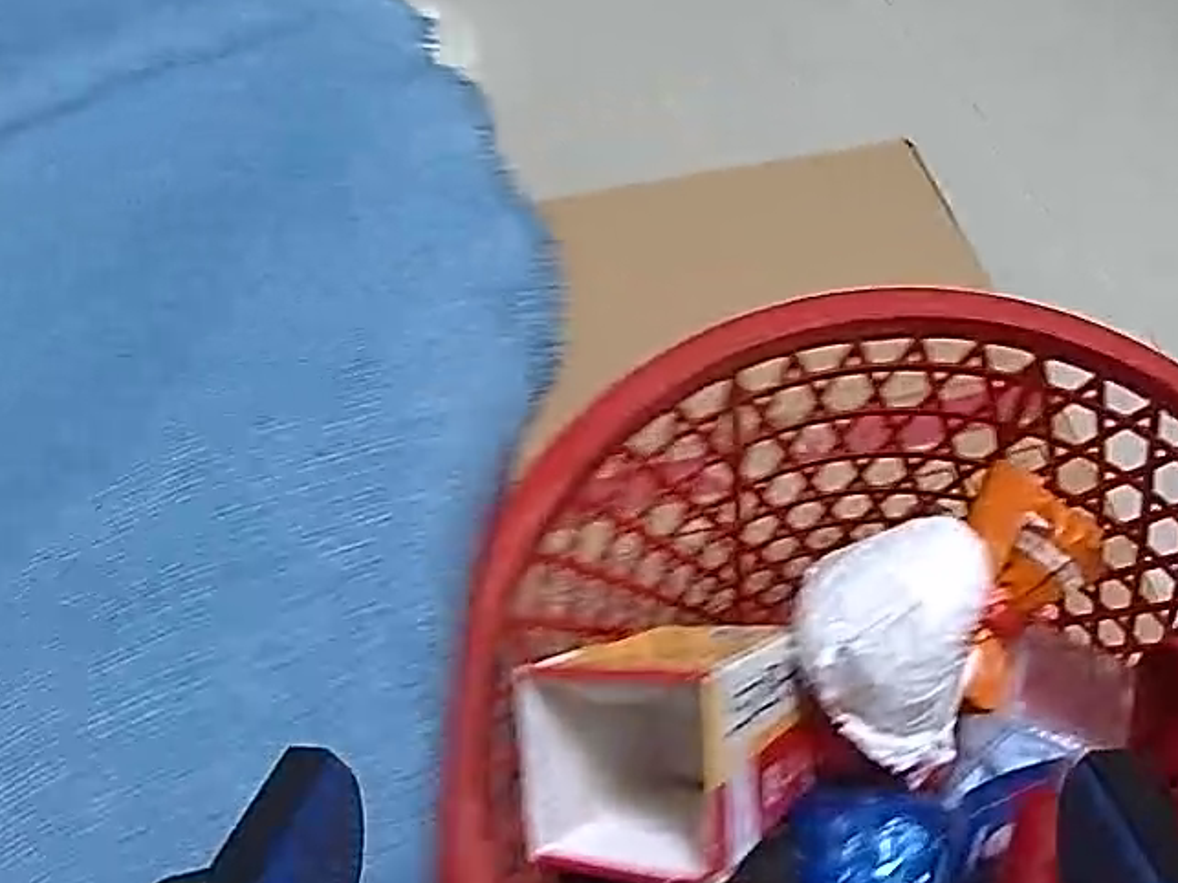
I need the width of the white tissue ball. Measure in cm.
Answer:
Close to 4.7 cm.
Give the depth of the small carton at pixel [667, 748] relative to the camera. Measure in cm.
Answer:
The depth is 26.5 cm.
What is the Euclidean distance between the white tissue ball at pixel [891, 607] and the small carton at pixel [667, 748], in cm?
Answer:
6.6 cm or so.
